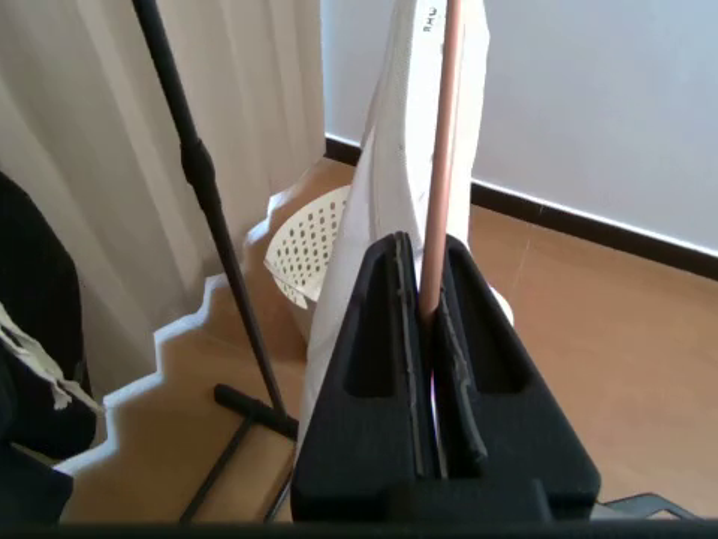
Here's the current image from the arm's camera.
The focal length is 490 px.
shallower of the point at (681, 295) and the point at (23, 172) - the point at (23, 172)
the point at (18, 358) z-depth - 35.5 cm
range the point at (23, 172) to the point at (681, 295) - 164.3 cm
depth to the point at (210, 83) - 110.9 cm
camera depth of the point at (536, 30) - 120.4 cm
